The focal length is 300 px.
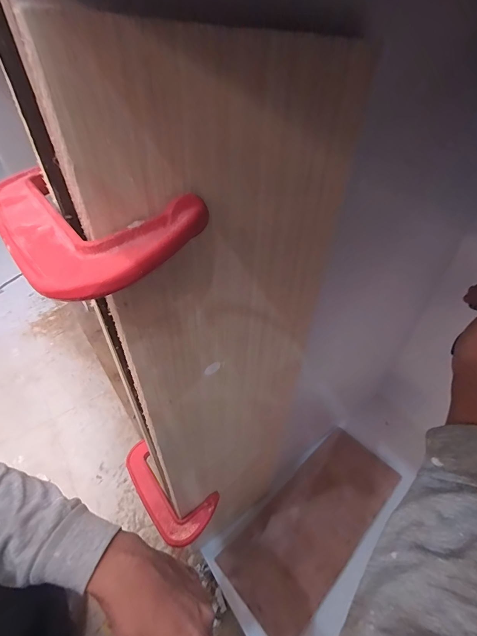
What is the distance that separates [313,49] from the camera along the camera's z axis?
0.16 meters

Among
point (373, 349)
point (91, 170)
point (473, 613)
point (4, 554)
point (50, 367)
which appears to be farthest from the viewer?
point (50, 367)

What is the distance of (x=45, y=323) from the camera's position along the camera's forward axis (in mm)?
1194

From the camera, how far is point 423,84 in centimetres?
36.2

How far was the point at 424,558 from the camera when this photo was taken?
0.20 metres

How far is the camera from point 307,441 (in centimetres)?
67.0

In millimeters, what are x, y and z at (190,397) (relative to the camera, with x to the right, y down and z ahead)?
(-43, 73, 267)

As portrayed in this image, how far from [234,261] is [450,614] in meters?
0.27

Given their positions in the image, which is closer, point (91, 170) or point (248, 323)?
point (91, 170)

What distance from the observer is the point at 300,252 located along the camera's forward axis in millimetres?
250

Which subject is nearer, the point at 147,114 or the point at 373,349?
the point at 147,114

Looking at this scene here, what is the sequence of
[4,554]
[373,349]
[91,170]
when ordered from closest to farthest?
[91,170] < [4,554] < [373,349]

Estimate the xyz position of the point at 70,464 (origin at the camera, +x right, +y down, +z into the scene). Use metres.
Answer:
(-0.441, 0.389, 0.774)

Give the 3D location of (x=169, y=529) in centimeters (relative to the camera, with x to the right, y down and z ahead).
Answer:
(-9.8, 30.2, 41.1)

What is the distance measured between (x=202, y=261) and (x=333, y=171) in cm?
12.0

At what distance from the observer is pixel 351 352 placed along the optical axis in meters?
0.55

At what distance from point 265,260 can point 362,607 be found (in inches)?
10.37

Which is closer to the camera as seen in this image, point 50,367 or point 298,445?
point 298,445

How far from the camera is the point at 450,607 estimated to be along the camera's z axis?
18.4cm

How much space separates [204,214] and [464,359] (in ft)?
0.87

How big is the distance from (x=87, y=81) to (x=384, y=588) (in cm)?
33.3

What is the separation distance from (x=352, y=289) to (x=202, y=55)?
410mm

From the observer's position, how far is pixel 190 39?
0.13 meters
